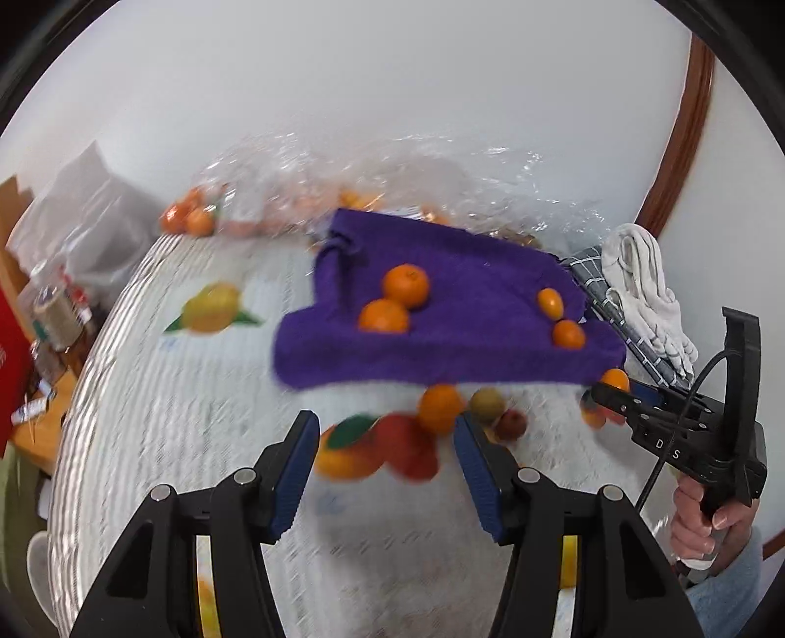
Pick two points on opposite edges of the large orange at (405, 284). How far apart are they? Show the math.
Real size ≈ 4.2 cm
Opposite edges: (385, 274), (427, 295)
Apparent size = sqrt((427 - 385)^2 + (295 - 274)^2) = 47 px
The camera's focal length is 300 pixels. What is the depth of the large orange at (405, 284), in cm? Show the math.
Distance = focal length * real size / apparent size = 300 * 4.2 / 47 = 26.8 cm
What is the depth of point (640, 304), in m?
0.35
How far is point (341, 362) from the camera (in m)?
0.20
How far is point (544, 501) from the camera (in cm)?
6.2
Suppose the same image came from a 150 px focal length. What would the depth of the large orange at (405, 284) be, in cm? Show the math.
Distance = focal length * real size / apparent size = 150 * 4.2 / 47 = 13.4 cm
